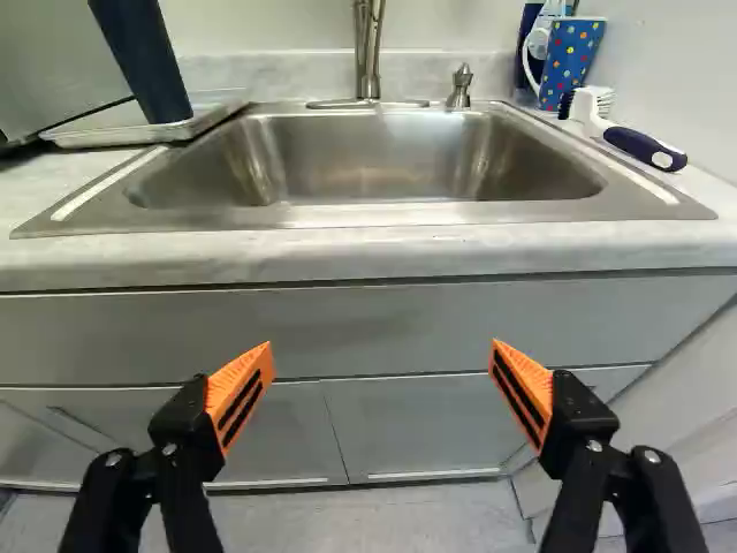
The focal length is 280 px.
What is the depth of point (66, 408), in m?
0.386
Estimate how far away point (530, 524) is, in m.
0.675
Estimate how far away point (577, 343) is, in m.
0.323
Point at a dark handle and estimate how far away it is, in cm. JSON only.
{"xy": [661, 156], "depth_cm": 31.5}
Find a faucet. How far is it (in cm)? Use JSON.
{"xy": [362, 100], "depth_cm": 56.5}
